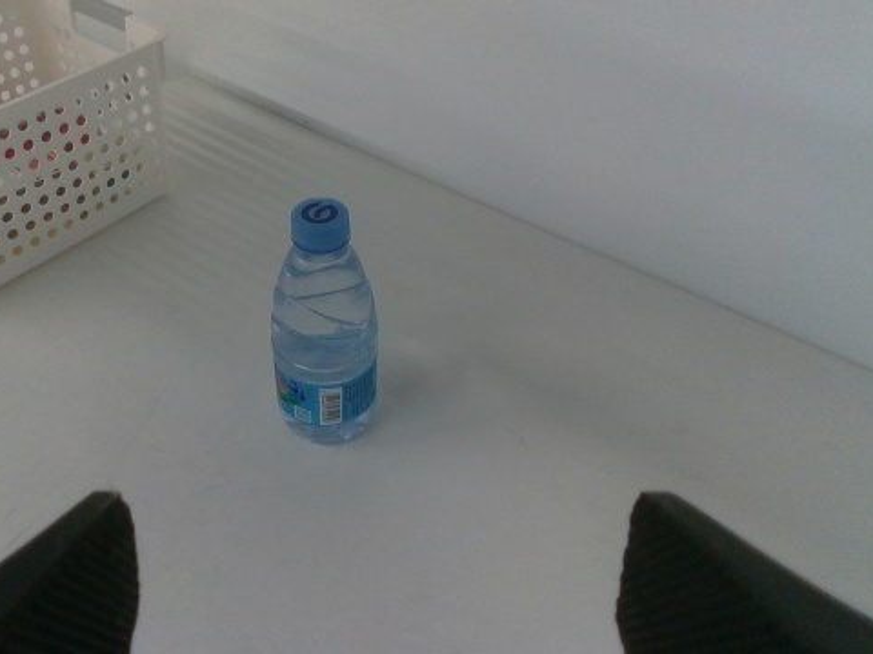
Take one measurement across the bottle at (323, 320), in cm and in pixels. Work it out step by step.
Physical span ~ 5.8 cm
Opposite edges: (271, 320), (375, 320)
Span in pixels = 375 - 271 = 104 px
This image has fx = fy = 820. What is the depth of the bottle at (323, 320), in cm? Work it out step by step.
Distance = focal length * physical span / span in pixels = 820 * 5.8 / 104 = 45.7 cm
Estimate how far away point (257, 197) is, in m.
0.723
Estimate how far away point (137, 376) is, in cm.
57.0
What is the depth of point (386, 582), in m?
0.458
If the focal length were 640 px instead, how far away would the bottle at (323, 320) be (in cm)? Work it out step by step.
Distance = focal length * physical span / span in pixels = 640 * 5.8 / 104 = 35.7 cm
